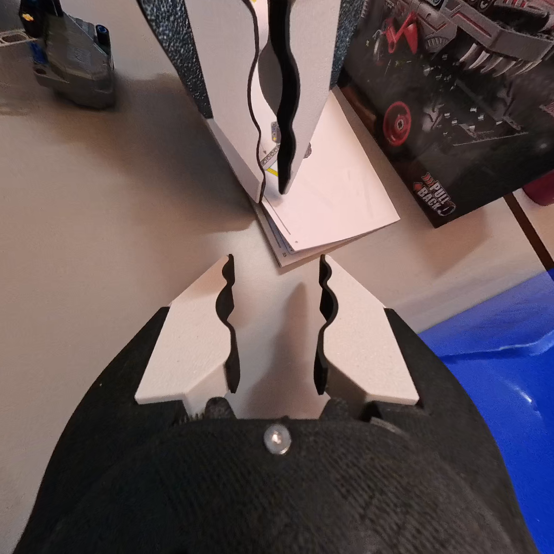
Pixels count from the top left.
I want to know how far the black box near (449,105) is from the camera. About 17.3 centimeters
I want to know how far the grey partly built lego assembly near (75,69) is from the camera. About 14.4 centimeters
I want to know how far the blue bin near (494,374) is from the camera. About 20.0 centimeters
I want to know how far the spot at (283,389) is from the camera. About 15.5 centimeters
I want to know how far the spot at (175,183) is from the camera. About 17.0 centimeters
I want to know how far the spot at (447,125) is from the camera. About 18.0 centimeters
